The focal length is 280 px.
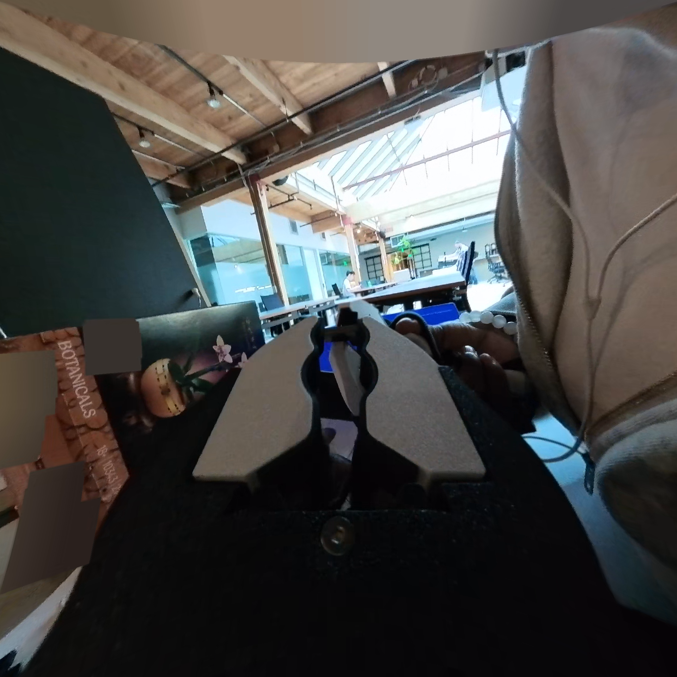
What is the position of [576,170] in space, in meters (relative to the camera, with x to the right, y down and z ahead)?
(0.119, -0.084, 0.142)

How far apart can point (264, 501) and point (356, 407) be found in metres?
0.11

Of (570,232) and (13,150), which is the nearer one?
(570,232)

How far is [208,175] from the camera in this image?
15.645 feet

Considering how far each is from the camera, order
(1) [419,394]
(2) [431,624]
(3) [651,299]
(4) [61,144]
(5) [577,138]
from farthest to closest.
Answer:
(4) [61,144] > (5) [577,138] > (3) [651,299] > (1) [419,394] > (2) [431,624]

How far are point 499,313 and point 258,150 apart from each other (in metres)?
5.36

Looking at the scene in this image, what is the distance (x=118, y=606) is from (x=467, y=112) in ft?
18.50

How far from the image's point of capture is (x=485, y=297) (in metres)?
4.50

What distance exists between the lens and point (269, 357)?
100mm

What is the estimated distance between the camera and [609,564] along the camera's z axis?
15.6 centimetres

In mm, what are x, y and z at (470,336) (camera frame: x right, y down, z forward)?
(102, -1, 220)

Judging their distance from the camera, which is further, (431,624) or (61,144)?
(61,144)

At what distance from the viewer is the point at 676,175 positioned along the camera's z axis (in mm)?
104

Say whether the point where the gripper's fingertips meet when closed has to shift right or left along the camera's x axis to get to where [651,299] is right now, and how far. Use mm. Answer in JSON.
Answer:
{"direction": "right", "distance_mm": 119}

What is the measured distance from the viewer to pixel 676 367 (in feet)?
0.33

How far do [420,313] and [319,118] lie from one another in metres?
4.63

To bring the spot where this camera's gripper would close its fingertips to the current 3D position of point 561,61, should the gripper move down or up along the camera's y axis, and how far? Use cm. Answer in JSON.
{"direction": "up", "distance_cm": 13.1}

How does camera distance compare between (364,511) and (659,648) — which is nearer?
(364,511)

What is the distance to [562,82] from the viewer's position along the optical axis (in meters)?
0.14

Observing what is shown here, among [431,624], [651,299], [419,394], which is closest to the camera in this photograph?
[431,624]

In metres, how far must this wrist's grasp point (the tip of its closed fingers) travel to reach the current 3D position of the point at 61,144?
0.54

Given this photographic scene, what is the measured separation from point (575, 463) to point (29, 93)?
775mm

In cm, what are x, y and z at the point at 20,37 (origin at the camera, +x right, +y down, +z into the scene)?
(-253.6, -240.6, 226.8)

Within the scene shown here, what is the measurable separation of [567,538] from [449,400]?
36mm

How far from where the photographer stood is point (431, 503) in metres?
0.06

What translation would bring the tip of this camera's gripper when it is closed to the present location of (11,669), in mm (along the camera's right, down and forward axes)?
(-185, 196, 17)

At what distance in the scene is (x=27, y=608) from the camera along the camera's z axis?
0.20m
